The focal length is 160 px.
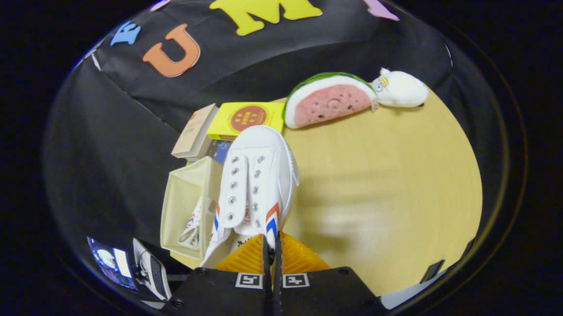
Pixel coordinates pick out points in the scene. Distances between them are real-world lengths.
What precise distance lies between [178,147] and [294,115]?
47.5 centimetres

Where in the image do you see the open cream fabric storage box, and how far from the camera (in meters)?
(180, 205), 0.394 meters

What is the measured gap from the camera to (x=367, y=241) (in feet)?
0.797

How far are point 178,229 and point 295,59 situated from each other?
2.600 ft

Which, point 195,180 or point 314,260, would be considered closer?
point 314,260

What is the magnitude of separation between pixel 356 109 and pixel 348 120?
54mm

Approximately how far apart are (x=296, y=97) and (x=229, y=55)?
1.267ft

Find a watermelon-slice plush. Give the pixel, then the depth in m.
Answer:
(327,101), 0.388 m

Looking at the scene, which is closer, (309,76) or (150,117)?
(309,76)

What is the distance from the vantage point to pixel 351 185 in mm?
336

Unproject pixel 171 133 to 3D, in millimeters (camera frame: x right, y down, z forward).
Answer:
(-744, -200, 856)

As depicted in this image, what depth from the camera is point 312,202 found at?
0.348 metres

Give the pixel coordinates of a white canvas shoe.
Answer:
(256, 180)

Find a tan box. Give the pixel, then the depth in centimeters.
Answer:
(195, 132), 53.3 centimeters

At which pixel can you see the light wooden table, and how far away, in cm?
(388,190), 28.8 cm

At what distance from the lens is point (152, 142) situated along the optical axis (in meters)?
0.736

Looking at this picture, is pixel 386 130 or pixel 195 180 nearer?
pixel 386 130

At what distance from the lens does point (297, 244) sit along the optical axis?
0.111 m

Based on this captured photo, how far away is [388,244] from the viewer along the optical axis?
8.46 inches

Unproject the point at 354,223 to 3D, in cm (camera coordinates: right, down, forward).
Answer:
(15.9, 15.8, 28.0)

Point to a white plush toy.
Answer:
(398, 89)

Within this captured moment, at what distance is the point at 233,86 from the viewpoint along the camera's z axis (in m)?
0.620

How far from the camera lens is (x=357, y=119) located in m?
0.434
